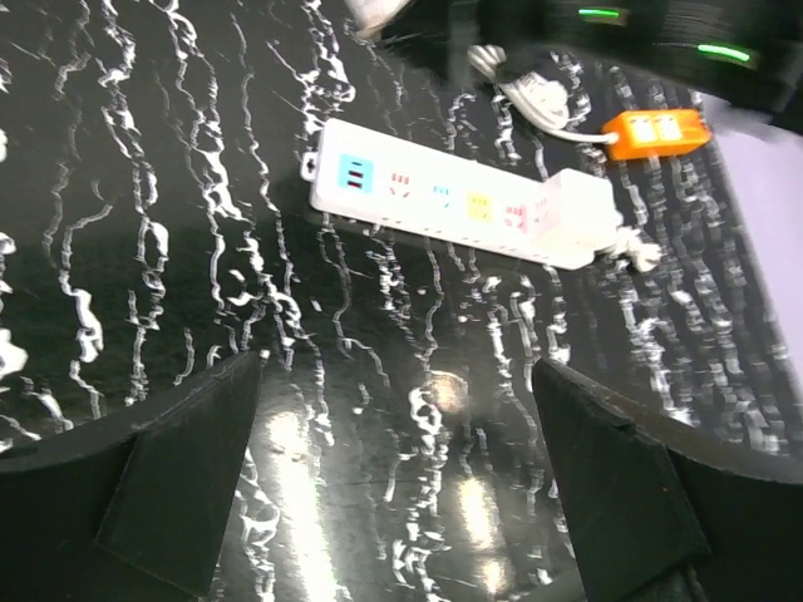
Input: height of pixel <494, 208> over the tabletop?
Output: 0.030 m.
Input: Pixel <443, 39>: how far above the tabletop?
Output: 0.202 m.
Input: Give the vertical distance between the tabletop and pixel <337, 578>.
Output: 0.000 m.
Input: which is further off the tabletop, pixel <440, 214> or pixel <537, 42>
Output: Pixel <537, 42>.
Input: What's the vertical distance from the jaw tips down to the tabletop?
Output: 0.265 m.
